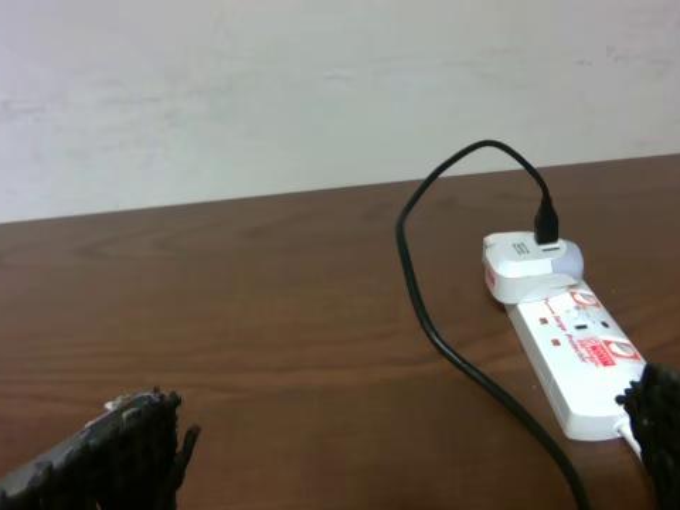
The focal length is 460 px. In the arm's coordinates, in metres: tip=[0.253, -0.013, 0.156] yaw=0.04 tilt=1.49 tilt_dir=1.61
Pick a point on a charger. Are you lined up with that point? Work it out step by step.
Charger: at (519, 267)
Where the gripper would land if lowered vertically: below the picture
Gap right in the picture ≈ 0.091 m
Gap up in the picture ≈ 0.230 m
Picture right, in the arm's axes = (cos(yaw), sin(yaw)) = (cos(0.04), sin(0.04)) = (0.999, 0.040)
Picture up, in the arm's axes = (-sin(yaw), cos(yaw)) = (-0.040, 0.999)
Move = gap right · picture right + gap up · picture up = 0.091 · (0.999, 0.040) + 0.230 · (-0.040, 0.999) = (0.082, 0.233) m
Target = tip + move = (0.253, -0.013) + (0.082, 0.233) = (0.335, 0.220) m
Distance to move = √(0.082² + 0.233²) = 0.247 m
Lined up (within 0.02 m)? 0.247 ≥ 0.02, so no
